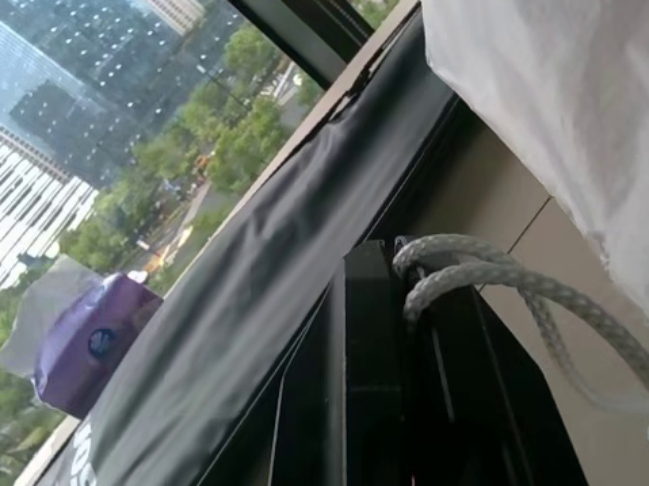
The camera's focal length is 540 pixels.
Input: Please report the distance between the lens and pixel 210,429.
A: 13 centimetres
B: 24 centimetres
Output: B
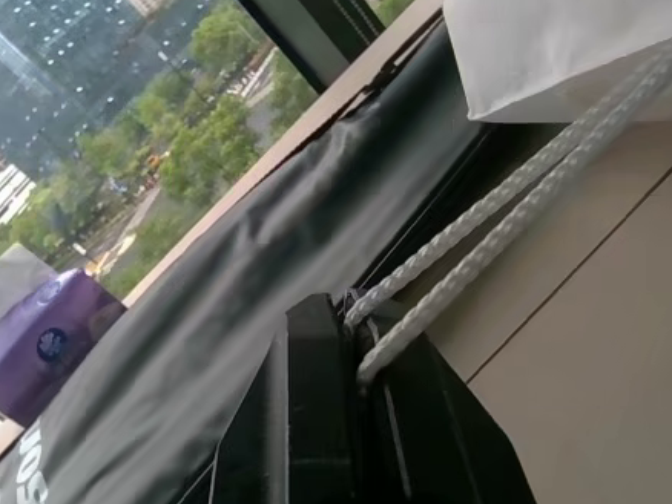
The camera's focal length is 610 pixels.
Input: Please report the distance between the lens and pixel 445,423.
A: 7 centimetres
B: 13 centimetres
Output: A
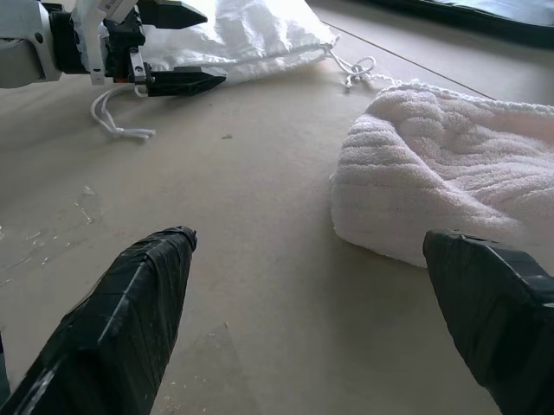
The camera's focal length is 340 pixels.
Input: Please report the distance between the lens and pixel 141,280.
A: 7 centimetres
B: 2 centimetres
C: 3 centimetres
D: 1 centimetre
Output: A
